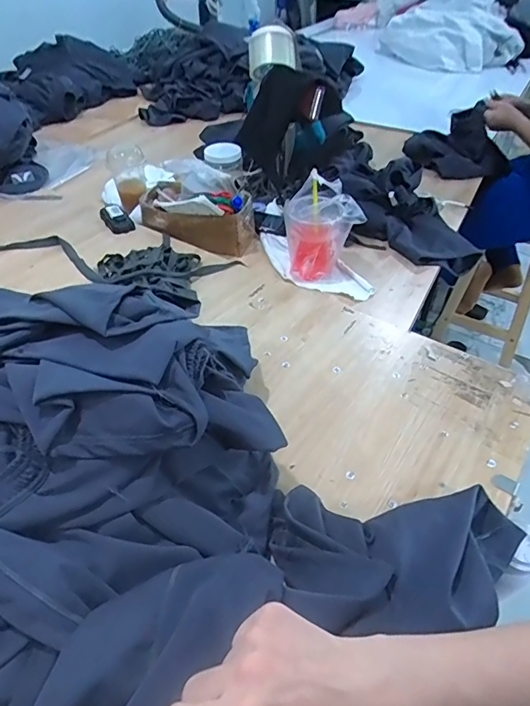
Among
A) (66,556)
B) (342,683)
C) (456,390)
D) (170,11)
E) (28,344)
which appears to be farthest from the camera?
(170,11)

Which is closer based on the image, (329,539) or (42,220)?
(329,539)

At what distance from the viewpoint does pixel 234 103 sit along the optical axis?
5.295 ft

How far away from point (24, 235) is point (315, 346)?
683mm

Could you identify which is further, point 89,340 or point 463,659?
point 89,340

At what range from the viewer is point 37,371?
1.559ft

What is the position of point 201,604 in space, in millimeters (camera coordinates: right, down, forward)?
(-53, 210, 398)

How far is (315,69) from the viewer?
5.540 feet

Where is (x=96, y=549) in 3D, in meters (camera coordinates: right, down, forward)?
(-0.156, 0.183, 0.441)

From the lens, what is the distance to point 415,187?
110.3 cm

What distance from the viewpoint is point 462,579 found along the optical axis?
17.43 inches

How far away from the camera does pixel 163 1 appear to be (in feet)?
6.67

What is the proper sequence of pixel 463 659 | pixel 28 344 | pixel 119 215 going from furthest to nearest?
pixel 119 215 > pixel 28 344 > pixel 463 659

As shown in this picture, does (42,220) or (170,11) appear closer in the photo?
(42,220)

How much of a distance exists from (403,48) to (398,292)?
1.62 m

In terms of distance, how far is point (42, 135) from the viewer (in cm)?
151.0

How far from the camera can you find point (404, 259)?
39.91 inches

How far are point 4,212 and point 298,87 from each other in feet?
2.36

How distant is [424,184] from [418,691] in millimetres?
1274

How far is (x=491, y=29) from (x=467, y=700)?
2.20 metres

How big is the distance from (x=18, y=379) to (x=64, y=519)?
14.6 centimetres

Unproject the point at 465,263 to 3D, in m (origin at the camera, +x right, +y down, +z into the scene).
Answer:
(0.436, -0.194, 1.032)

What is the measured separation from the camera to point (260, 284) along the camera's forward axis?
2.879 ft
